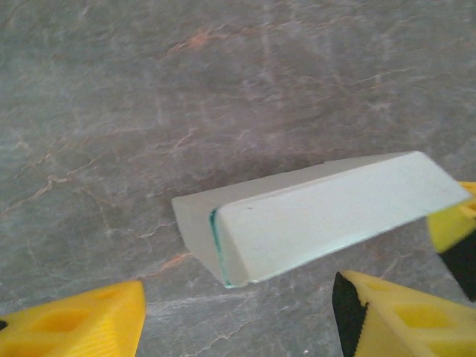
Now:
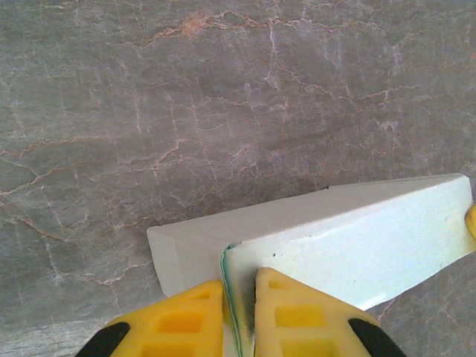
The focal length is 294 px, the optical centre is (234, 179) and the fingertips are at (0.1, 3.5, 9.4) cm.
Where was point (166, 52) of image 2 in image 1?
[178, 62]
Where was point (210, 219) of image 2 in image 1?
[216, 190]
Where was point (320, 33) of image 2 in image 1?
[308, 32]
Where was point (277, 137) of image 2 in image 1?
[273, 123]
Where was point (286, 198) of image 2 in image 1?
[283, 172]
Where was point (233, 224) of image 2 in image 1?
[228, 193]
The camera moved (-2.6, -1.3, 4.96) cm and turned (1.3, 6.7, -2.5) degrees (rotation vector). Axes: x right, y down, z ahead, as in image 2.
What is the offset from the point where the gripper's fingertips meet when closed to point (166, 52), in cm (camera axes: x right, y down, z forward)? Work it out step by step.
Match in image 1: (178, 62)
Lens distortion: small
Corrected for the turn = (178, 62) rotated by (-1.3, -6.7, 2.5) degrees = (147, 63)
Shift in x = 147 - 166 = -19 px
Pixels from centre = 147 - 234 = -87 px
Depth = (focal length × move right - pixels from centre × move ahead) / shift = (294 × (-2.6) - (-87) × 4.96) / (-19) = (-764.4 - (-431.52)) / (-19) = -332.88 / (-19) = 17.5 cm
Right of the camera = (x - centre x) × depth / focal length = (166 - 234) × 17.5 / 294 = -4.0 cm
Down from the camera = (y - centre y) × depth / focal length = (52 - 179) × 17.5 / 294 = -7.6 cm
Offset = (right, down, depth) - fingertips = (-4.0, -7.6, 17.5) - (0.1, 3.5, 9.4) = (-4.1, -11.1, 8.1) cm
Between the fingers? no
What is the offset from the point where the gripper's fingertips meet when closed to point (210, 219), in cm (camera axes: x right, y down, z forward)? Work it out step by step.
Match in image 1: (216, 190)
Lens distortion: small
Corrected for the turn = (216, 190) rotated by (-1.3, -6.7, 2.5) degrees = (180, 195)
Shift in x = 180 - 210 = -30 px
Pixels from centre = 180 - 234 = -54 px
Depth = (focal length × move right - pixels from centre × move ahead) / shift = (294 × (-2.6) - (-54) × 4.96) / (-30) = (-764.4 - (-267.84)) / (-30) = -496.56 / (-30) = 16.6 cm
Right of the camera = (x - centre x) × depth / focal length = (210 - 234) × 16.6 / 294 = -1.4 cm
Down from the camera = (y - centre y) × depth / focal length = (219 - 179) × 16.6 / 294 = 2.3 cm
Offset = (right, down, depth) - fingertips = (-1.4, 2.3, 16.6) - (0.1, 3.5, 9.4) = (-1.5, -1.2, 7.2) cm
Between the fingers? no
